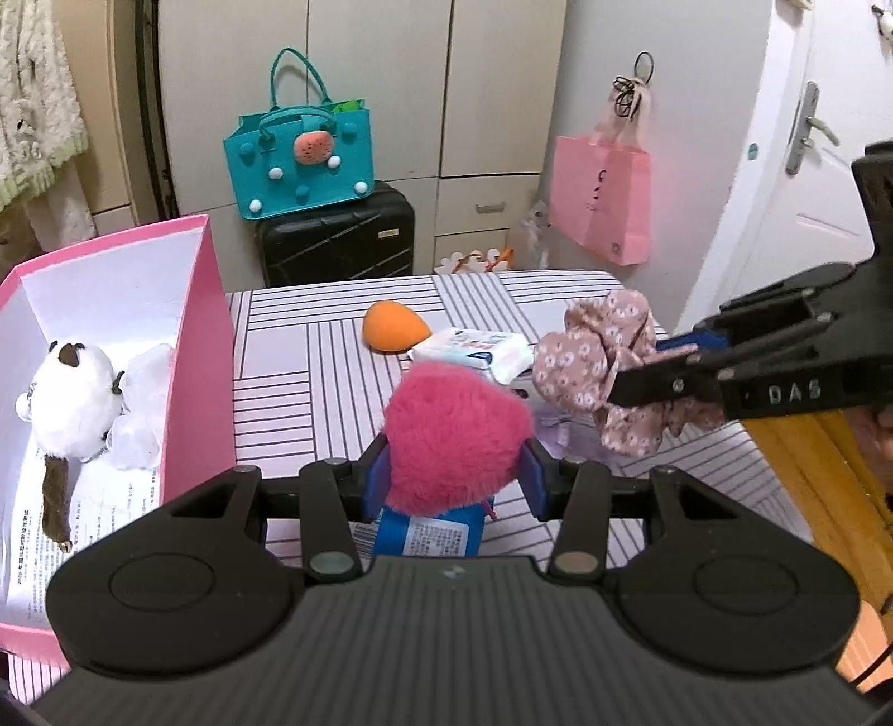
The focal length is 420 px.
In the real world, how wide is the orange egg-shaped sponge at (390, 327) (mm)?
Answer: 50 mm.
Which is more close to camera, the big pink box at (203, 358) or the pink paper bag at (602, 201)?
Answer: The big pink box.
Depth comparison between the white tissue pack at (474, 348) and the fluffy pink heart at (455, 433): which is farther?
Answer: The white tissue pack.
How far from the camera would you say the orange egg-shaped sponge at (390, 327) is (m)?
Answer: 0.304 m.
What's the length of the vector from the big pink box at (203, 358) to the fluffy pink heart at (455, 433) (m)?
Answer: 0.153 m.
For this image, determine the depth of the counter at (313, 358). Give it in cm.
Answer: 31.1 cm.
